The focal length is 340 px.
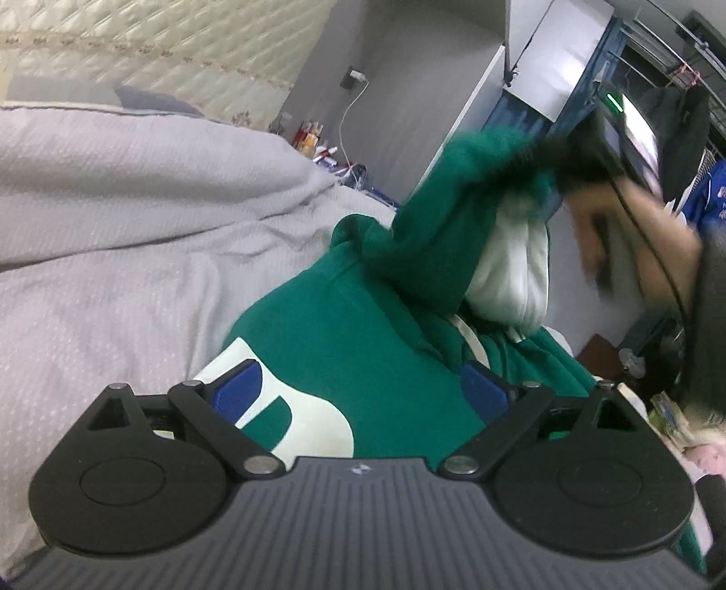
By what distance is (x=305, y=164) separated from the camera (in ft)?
1.732

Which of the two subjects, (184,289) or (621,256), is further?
(184,289)

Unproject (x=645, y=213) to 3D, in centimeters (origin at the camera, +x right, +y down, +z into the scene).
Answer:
(18.7, -4.7, 16.5)

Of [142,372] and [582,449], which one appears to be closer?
[582,449]

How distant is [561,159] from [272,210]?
35.9 centimetres

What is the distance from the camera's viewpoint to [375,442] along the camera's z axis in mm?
202

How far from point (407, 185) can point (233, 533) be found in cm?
136.6

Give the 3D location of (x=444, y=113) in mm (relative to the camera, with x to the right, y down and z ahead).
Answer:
(311, -668, 1180)

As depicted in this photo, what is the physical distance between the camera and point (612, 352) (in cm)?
176.4

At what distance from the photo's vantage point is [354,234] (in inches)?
17.63

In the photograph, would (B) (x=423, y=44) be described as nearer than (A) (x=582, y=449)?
No

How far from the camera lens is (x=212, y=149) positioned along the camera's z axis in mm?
348

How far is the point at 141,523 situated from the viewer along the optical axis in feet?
0.125

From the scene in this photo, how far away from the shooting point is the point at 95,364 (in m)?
0.159

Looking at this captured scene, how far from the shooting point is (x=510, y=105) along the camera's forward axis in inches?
68.71

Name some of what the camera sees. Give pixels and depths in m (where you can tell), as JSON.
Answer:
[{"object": "grey bedspread", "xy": [114, 226], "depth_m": 0.241}, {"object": "green hoodie", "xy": [363, 327]}, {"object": "rack", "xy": [702, 47]}, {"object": "quilted headboard", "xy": [159, 50], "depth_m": 0.444}]

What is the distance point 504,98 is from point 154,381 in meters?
2.209

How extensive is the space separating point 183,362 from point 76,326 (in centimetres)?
8.5
